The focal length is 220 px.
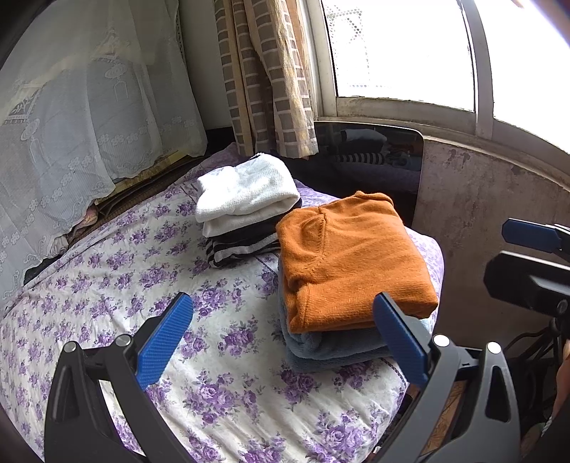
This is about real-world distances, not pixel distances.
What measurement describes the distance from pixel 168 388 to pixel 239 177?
385mm

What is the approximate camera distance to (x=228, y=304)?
0.325 m

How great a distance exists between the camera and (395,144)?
50.4 cm

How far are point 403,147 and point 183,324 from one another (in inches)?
24.20

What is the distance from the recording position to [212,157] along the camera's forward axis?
2.362ft

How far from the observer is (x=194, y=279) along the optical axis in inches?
14.98

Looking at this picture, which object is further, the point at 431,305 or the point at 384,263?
the point at 384,263

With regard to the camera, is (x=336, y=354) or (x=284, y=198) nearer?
(x=336, y=354)

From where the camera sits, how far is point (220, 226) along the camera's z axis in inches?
13.88

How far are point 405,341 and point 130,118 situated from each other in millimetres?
909

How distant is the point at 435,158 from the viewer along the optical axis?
0.457 metres

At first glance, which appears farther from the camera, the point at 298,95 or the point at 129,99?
the point at 129,99

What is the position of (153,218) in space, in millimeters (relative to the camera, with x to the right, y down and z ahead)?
(-368, -44, 547)

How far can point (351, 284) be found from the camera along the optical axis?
7.57 inches

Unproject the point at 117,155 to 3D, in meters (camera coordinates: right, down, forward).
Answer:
(-0.581, -0.276, 0.576)

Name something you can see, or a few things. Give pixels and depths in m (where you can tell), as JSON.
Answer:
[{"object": "purple-flowered sheet", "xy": [143, 267], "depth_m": 0.423}, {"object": "bright window", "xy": [399, 50]}, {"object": "glossy dark panel", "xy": [374, 160], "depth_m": 0.579}, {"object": "folded white garment", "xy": [246, 189], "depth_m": 0.346}, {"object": "folded orange sweater", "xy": [353, 260], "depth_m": 0.219}, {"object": "checked curtain", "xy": [271, 78], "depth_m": 0.455}]

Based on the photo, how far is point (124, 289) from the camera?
1.233 feet

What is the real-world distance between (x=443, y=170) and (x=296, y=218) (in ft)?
1.546
